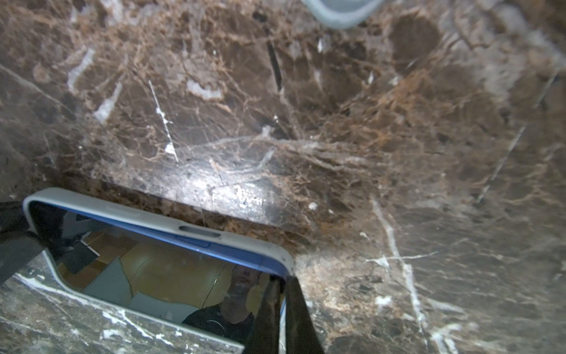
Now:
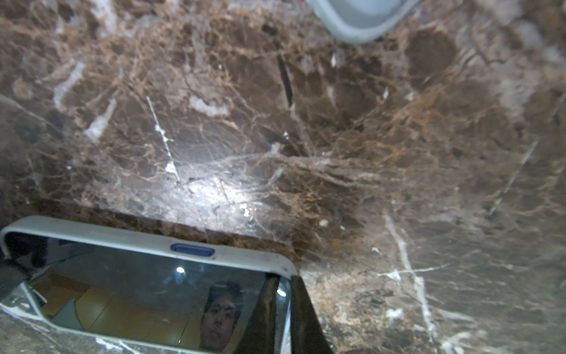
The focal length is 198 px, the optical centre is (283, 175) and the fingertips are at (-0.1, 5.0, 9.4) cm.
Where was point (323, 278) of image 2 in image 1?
[312, 262]
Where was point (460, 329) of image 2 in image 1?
[450, 321]
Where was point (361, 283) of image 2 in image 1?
[349, 268]
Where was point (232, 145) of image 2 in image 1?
[225, 128]
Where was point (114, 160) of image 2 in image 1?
[120, 140]
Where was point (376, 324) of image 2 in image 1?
[365, 310]
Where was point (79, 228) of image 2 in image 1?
[93, 202]
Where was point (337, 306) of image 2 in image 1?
[326, 291]
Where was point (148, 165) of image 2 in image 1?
[150, 146]
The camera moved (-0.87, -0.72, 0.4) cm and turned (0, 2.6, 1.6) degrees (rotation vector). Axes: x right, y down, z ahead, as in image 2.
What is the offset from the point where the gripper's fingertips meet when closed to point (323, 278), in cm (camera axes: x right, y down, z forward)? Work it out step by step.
Same point in image 1: (312, 262)
Lens distortion: small
Without the rotation = (312, 262) rotated by (0, -2.6, -1.6) degrees = (305, 261)
Parallax in x = 305 - 323 = -18 px
Pixels from centre = 305 - 283 = 22 px
Depth = (focal length * move right - pixels from centre * move ahead) / parallax = (198 * (-0.87) - 22 * 0.4) / (-18) = (-172.26 - 8.8) / (-18) = -181.06 / (-18) = 10.1 cm
Right of the camera ~ 2.0 cm
Down from the camera ~ 4.9 cm
From the fingertips = (right, down, depth) - fingertips = (2.0, 4.9, 10.1) - (-0.1, 5.0, 9.4) = (2.1, -0.1, 0.7) cm
Would closing now pinch that exact spot? maybe
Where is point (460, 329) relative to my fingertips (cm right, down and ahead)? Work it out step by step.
Same point in image 1: (450, 321)
Lens distortion: small
Without the rotation = (450, 321) rotated by (0, -2.6, -1.6) degrees = (439, 311)
Parallax in x = 439 - 460 = -21 px
Pixels from centre = 439 - 283 = 156 px
Depth = (focal length * move right - pixels from centre * move ahead) / parallax = (198 * (-0.87) - 156 * 0.4) / (-21) = (-172.26 - 62.4) / (-21) = -234.66 / (-21) = 11.2 cm
Right of the camera ~ 10.1 cm
Down from the camera ~ 8.2 cm
From the fingertips = (right, down, depth) - fingertips = (10.1, 8.2, 11.2) - (-0.1, 5.0, 9.4) = (10.2, 3.2, 1.8) cm
Would closing now pinch that exact spot? no
